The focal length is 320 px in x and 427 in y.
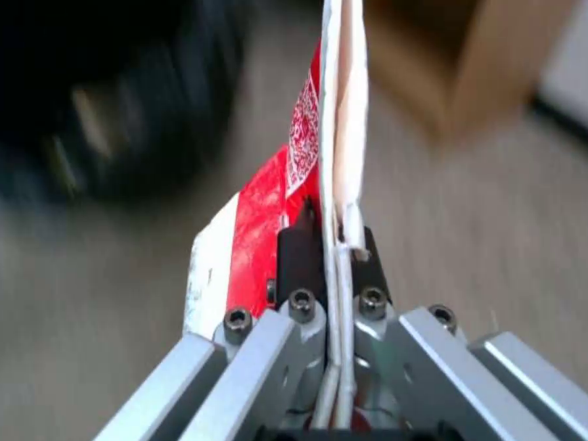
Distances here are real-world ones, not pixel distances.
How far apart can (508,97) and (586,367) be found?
470mm

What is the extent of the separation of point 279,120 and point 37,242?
0.450 metres

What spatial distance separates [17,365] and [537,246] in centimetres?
75.0

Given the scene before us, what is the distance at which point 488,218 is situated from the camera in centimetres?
56.3

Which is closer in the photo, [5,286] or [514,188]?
[5,286]

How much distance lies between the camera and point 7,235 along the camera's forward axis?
46.3cm

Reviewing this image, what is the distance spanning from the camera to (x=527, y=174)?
643mm

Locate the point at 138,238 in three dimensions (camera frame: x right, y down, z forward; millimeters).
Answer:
(-236, 21, 479)

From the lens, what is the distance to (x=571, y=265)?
515 mm

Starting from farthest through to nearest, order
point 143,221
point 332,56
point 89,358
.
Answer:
1. point 143,221
2. point 89,358
3. point 332,56

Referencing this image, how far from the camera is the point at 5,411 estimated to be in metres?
0.337

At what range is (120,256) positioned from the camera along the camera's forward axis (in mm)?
460

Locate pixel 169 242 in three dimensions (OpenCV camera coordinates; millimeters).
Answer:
(-190, 26, 481)

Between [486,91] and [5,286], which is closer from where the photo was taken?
[5,286]

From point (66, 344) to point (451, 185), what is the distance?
636 mm

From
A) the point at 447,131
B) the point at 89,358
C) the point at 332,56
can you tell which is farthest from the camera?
the point at 447,131

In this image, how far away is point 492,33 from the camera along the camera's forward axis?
0.569 metres

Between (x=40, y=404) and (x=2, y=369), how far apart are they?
64mm

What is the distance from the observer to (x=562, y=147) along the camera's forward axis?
706 millimetres

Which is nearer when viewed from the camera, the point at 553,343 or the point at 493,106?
the point at 553,343

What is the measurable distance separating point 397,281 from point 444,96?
327 mm

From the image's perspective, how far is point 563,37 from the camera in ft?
2.300

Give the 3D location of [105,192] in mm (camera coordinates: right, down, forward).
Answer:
(-317, -35, 528)
